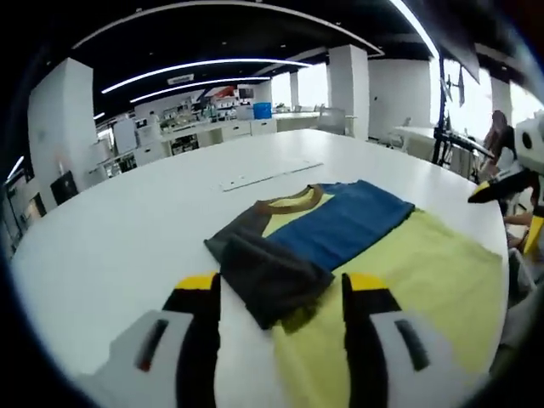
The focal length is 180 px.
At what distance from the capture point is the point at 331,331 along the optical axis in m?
0.128

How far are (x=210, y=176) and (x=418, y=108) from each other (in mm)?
5141

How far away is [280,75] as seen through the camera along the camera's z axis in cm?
603.3

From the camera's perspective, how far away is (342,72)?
3.480 m

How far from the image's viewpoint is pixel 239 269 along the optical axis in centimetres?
17.3

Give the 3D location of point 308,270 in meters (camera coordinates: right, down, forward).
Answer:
(0.030, 0.071, 0.169)

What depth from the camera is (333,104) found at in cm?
412.8

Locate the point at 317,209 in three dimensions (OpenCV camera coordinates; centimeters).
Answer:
(6.4, 1.6, 29.7)

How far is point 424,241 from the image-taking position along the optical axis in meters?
0.204

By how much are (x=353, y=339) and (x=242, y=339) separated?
113 mm

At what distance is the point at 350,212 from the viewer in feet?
0.925

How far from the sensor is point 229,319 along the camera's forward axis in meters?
0.146

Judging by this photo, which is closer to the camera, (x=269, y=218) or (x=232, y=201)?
(x=269, y=218)

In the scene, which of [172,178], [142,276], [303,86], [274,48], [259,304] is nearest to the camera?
[259,304]

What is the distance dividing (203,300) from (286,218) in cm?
21.5

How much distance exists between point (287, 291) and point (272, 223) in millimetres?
135

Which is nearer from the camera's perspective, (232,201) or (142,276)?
(142,276)

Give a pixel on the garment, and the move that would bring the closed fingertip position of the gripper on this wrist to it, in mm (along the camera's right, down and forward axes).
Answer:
[399, 272], offset (150, 38, 47)
